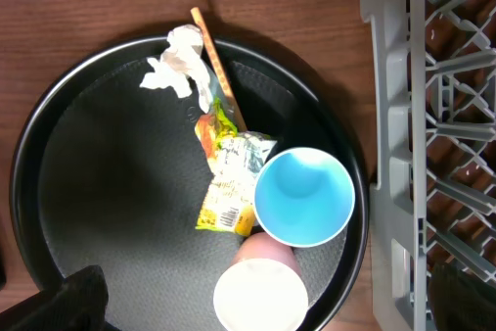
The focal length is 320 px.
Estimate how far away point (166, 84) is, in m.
0.289
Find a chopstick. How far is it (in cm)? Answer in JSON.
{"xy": [212, 58], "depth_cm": 27.7}
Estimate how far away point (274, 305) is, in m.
0.259
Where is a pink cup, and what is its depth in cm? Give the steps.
Position in the image: (260, 293)
Opposite edges: (228, 268), (303, 318)
Size in the image = √((303 - 228)² + (318 - 268)²) = 90 px
Physical size ≈ 7.4 cm
Depth = focal length × physical size / size in the image = 320 × 7.4 / 90 = 26.3 cm
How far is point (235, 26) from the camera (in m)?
0.298
